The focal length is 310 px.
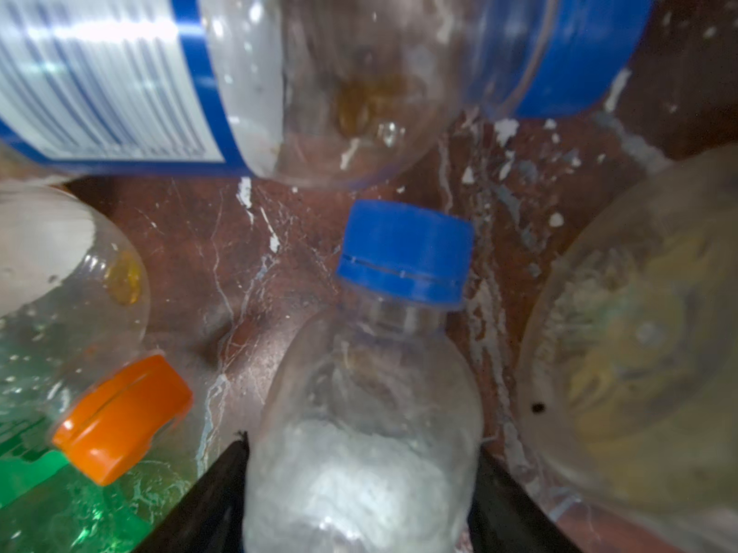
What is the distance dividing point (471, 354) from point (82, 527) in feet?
0.55

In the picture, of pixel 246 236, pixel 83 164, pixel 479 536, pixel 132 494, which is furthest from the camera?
pixel 132 494

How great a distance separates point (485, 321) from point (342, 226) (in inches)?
2.10

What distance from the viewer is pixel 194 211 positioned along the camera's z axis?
4.29 inches

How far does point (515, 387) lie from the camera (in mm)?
101

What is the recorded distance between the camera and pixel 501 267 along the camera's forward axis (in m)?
0.10

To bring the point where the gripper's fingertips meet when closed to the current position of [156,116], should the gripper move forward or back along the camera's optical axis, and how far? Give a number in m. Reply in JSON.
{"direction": "back", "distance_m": 0.045}

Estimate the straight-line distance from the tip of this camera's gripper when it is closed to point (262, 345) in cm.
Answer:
4.7

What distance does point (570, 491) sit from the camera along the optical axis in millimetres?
103

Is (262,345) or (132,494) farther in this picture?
(132,494)

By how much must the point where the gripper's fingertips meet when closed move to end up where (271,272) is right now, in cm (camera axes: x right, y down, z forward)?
(-2.8, -5.2, 1.4)

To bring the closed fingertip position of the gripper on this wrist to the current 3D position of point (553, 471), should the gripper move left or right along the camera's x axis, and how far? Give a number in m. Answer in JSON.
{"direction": "right", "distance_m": 0.065}

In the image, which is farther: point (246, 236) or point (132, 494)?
point (132, 494)

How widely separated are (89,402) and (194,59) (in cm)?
8.1

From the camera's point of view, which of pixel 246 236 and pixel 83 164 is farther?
pixel 246 236

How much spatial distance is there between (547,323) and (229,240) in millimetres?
107

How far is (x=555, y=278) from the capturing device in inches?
3.73

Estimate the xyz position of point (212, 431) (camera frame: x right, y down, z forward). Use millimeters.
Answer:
(-63, 58, 121)

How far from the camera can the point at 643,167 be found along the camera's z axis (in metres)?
0.09

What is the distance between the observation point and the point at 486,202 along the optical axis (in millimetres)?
95

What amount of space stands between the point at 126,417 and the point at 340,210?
8.0cm

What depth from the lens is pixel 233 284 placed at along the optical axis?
11.1 cm

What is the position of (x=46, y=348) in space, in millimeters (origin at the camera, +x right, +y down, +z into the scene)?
(-81, 17, 73)

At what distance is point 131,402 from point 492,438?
108 mm

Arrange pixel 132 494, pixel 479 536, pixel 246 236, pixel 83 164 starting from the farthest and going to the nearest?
pixel 132 494 > pixel 246 236 > pixel 479 536 > pixel 83 164

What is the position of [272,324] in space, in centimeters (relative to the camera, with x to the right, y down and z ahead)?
(-3.5, 1.6, 11.1)

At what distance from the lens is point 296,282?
0.11 meters
